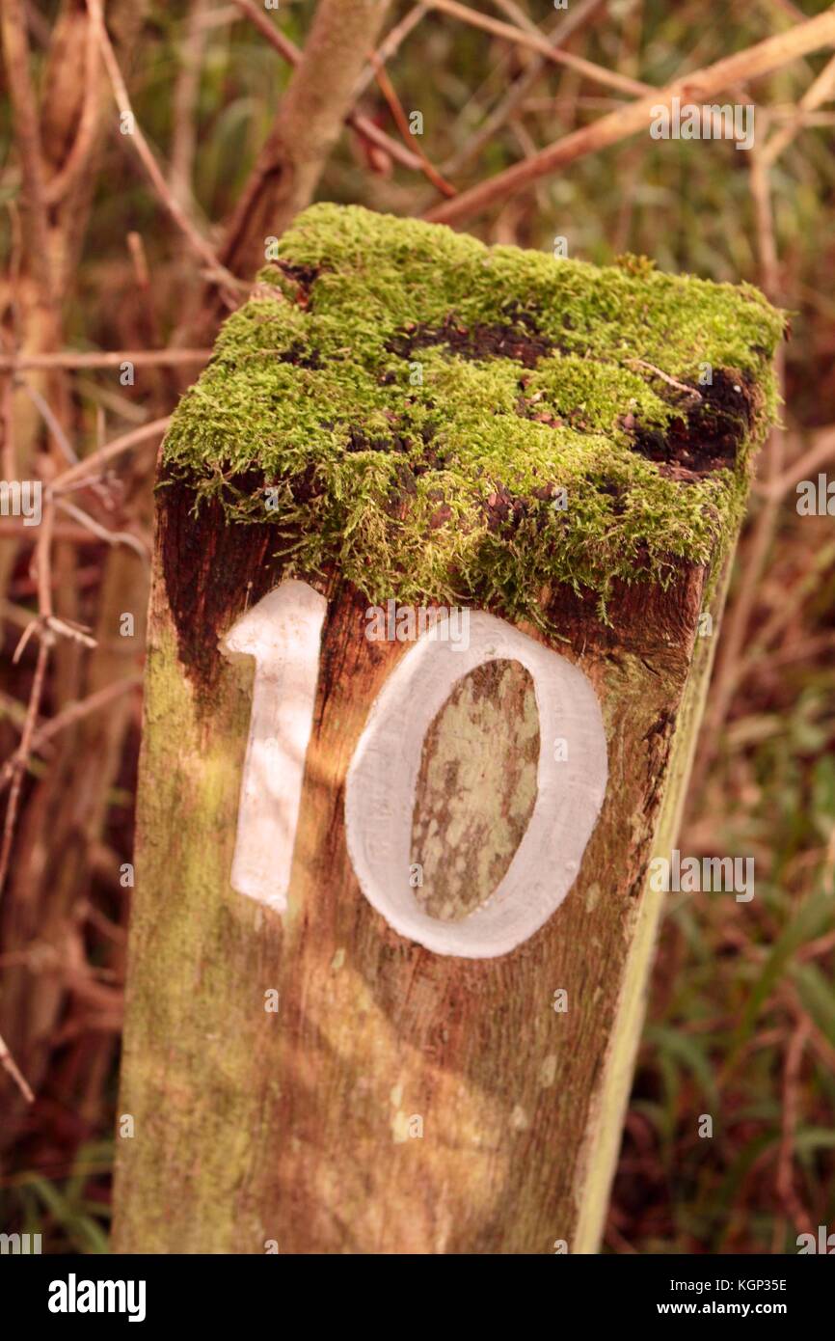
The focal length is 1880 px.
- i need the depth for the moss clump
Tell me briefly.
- Measured from the camera, the moss clump is 44.1cm away.
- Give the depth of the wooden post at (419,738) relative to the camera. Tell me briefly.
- The range from the camera to the wooden post at (419,738) is 43.6cm.
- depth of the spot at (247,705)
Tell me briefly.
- The depth of the spot at (247,705) is 44.7cm.
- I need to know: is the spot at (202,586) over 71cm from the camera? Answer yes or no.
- no
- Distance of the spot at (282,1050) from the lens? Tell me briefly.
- The depth of the spot at (282,1050) is 48.6cm.
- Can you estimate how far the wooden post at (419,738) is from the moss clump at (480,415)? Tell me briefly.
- Straight-line distance, the moss clump at (480,415) to the wooden post at (419,738): 7.7cm.
